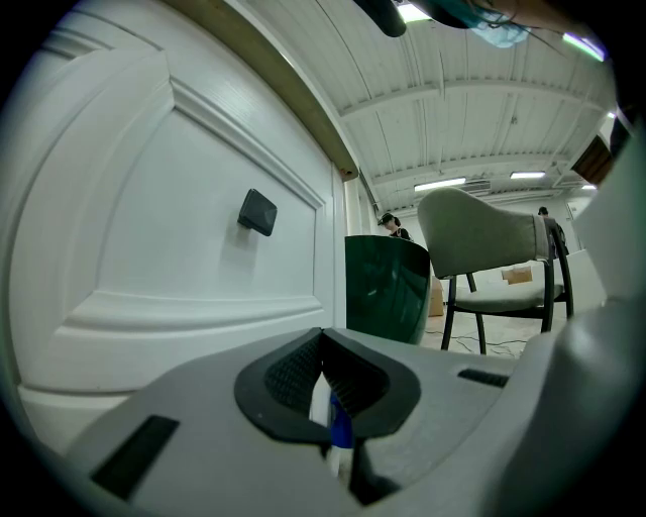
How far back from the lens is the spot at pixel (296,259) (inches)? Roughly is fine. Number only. 7
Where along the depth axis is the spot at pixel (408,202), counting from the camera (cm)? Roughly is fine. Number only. 396
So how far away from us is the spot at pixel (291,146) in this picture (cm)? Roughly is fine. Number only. 17
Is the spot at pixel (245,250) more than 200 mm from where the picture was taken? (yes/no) No
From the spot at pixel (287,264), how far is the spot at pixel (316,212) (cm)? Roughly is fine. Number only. 10
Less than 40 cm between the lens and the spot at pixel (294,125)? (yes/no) Yes
